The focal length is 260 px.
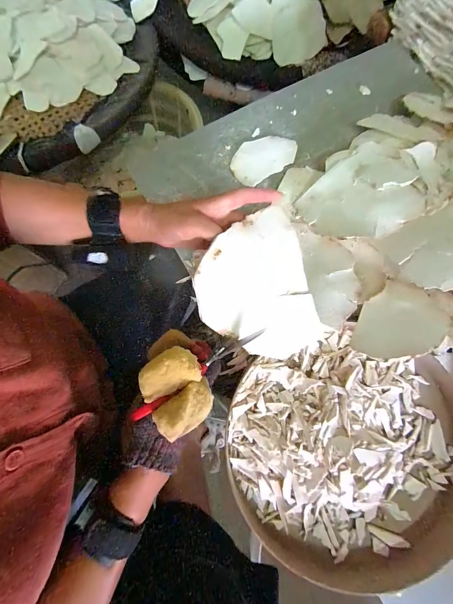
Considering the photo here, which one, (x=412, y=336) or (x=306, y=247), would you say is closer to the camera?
(x=412, y=336)

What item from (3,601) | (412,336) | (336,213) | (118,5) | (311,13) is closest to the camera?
(3,601)

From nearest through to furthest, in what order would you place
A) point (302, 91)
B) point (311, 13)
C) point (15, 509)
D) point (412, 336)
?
point (15, 509), point (412, 336), point (302, 91), point (311, 13)

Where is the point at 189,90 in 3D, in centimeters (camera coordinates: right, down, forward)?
(-12.4, -71.8, 87.7)

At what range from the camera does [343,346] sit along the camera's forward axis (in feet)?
1.230

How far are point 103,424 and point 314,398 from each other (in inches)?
10.70

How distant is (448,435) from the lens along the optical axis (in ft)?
1.169

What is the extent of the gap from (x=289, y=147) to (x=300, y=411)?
0.430 meters

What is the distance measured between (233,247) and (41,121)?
852mm

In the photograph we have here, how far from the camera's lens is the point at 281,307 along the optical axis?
0.319 metres

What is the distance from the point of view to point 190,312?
53.5 cm

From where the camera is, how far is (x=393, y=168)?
0.371 metres

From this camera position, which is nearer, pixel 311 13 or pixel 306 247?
pixel 306 247

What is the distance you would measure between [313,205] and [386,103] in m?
0.289

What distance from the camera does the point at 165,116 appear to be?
0.932m

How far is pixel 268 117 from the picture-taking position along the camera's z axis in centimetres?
47.5

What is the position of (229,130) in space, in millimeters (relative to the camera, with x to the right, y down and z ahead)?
(6, -303, 459)

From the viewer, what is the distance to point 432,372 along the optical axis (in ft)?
1.223

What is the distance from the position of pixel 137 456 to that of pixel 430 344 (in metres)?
0.354

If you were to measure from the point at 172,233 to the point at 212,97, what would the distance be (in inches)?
33.88

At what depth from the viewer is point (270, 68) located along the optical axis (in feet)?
2.680

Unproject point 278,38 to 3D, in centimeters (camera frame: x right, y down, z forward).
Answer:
(15.5, -78.9, 77.1)
